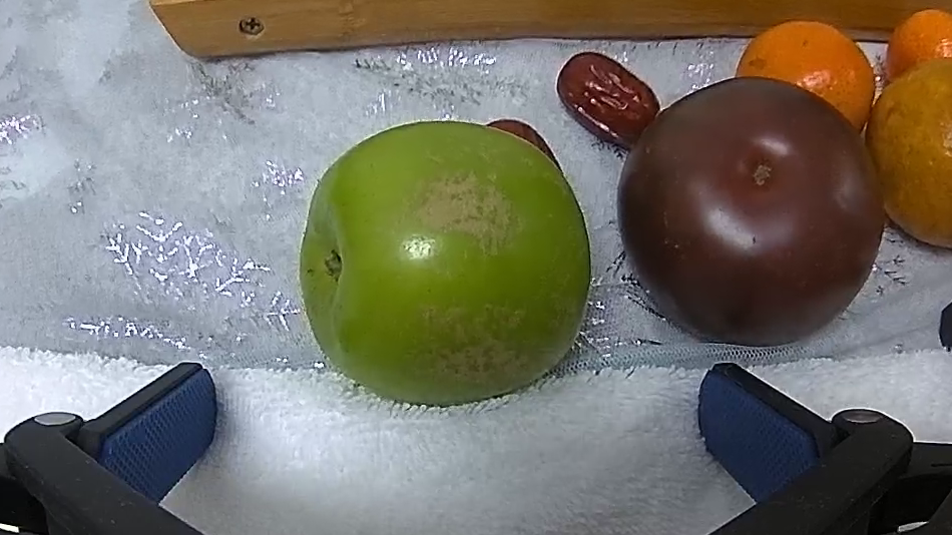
If a vertical line is drawn on the image halfway between the green apple and the dark purple fruit @ 753,206, is the green apple to its left or right? Left.
If a scanner swept across the photo starting from its right edge, which would it reach first, the green apple or the dark purple fruit @ 753,206? The dark purple fruit.
